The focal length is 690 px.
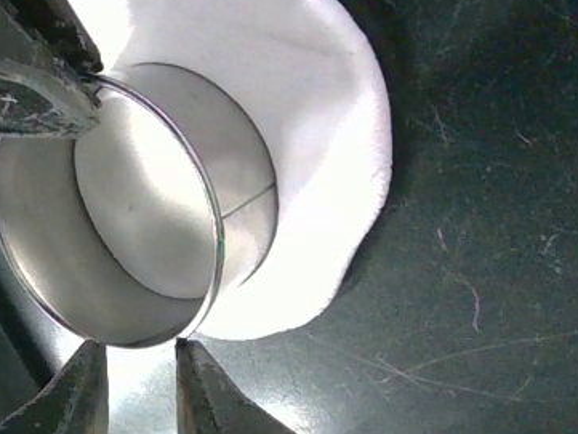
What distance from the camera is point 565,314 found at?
15.9 centimetres

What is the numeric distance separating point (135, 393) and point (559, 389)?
126mm

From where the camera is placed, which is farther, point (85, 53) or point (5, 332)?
point (5, 332)

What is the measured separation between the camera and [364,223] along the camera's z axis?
0.166 meters

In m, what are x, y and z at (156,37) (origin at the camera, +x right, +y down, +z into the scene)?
(-0.034, -0.045, 0.173)

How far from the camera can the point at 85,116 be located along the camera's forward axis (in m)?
0.149

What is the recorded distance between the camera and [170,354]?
0.211 m

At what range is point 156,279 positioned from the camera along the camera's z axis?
0.191 m

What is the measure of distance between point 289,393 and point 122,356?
0.060 metres

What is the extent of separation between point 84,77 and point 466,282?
0.098m

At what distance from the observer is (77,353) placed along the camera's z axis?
0.127 m

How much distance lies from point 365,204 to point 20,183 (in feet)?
0.298

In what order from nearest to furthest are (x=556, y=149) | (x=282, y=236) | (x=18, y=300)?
(x=556, y=149), (x=282, y=236), (x=18, y=300)

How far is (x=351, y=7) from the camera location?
0.157m

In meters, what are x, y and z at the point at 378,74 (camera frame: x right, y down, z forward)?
(0.018, -0.030, 0.158)

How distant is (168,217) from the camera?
18.4 cm

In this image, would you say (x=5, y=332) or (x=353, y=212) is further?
(x=5, y=332)

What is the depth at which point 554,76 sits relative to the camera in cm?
14.7

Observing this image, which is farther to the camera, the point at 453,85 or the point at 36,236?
the point at 36,236

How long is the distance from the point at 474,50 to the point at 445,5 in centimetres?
1.1

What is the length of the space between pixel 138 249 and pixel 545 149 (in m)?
0.102

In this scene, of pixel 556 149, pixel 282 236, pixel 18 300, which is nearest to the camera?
pixel 556 149

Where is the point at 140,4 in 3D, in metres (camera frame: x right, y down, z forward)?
(-0.037, -0.053, 0.172)
